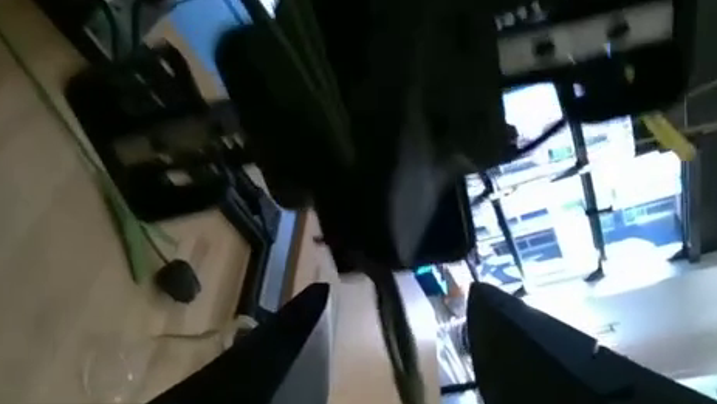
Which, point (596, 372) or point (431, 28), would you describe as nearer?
point (596, 372)

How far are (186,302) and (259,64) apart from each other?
0.445 metres

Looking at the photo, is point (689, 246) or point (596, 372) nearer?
point (596, 372)

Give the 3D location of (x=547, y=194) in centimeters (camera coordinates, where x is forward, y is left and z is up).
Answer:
(448.0, -168.4, 6.7)

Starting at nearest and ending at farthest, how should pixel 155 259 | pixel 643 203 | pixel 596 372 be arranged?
1. pixel 596 372
2. pixel 155 259
3. pixel 643 203

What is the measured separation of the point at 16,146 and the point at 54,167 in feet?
0.116

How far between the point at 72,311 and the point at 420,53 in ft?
1.329

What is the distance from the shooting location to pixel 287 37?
4.98 inches

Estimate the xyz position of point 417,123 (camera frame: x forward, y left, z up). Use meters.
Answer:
(0.110, -0.013, 0.017)

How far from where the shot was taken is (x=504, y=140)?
0.458ft

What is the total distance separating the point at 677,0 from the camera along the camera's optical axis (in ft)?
0.451

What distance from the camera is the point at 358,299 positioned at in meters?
1.022

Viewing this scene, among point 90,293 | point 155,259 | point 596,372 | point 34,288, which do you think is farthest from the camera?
point 155,259

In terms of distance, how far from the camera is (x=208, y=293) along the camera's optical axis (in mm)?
576

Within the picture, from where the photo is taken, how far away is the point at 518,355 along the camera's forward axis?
0.079 metres

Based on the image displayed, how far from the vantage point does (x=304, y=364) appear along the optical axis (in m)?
0.074

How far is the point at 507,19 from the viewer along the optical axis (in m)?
0.142

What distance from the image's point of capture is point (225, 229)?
64.6cm

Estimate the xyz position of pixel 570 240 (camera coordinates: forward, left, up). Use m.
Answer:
(4.603, -1.950, -0.357)

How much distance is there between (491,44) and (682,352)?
551.2cm

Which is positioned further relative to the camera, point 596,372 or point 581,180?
point 581,180

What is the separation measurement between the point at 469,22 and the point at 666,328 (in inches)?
214.67

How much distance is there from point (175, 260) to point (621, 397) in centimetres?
50.2
